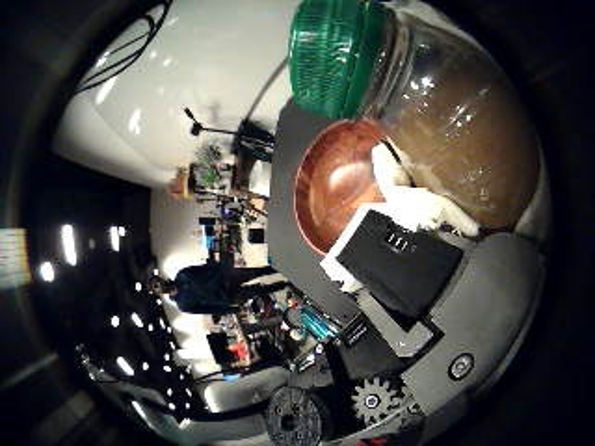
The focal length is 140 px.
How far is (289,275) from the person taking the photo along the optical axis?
54.5 cm

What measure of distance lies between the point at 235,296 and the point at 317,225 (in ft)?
5.18

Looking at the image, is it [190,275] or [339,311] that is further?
[190,275]

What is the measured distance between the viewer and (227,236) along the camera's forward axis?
4.88m

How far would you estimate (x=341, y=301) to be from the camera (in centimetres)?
33.5

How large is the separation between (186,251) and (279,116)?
6.74 m

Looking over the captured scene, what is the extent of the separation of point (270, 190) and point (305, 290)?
506mm

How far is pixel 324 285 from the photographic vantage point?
1.280 ft

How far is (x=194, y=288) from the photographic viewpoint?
105.5cm

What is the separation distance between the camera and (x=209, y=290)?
116.6 centimetres

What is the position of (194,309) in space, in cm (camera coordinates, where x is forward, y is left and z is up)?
(100.9, 96.3, -84.3)

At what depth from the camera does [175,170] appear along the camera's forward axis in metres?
2.01

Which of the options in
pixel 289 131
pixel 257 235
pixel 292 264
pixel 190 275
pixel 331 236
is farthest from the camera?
pixel 257 235

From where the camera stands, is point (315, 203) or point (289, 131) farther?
point (289, 131)

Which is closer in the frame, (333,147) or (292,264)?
(333,147)

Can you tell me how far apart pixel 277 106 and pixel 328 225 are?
0.84 meters

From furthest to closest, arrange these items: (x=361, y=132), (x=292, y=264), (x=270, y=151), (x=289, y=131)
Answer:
(x=270, y=151), (x=289, y=131), (x=292, y=264), (x=361, y=132)

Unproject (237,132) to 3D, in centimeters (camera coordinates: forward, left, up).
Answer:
(87.1, 42.5, 62.3)

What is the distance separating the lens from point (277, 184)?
66.0cm

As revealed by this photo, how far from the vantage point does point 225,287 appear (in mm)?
1341

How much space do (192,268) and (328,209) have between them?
1456 millimetres

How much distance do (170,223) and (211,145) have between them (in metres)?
5.83

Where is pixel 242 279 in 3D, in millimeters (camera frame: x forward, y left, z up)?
(1532, 630, -697)
